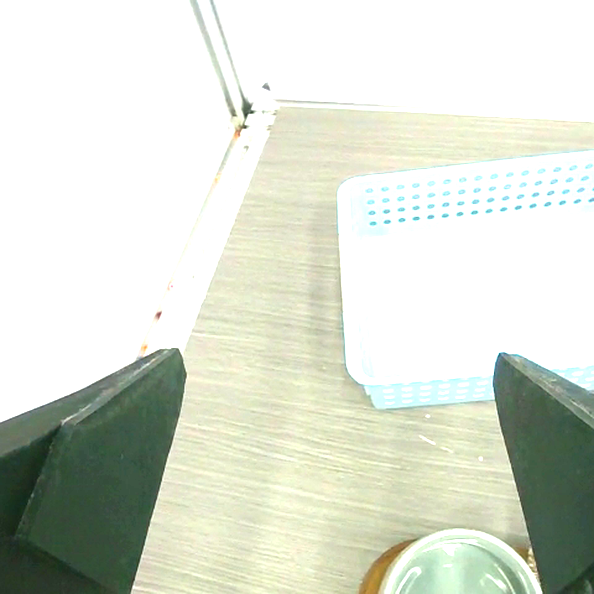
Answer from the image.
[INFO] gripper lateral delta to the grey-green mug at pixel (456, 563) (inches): right: 2.9
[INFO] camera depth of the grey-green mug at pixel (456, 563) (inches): 13.3
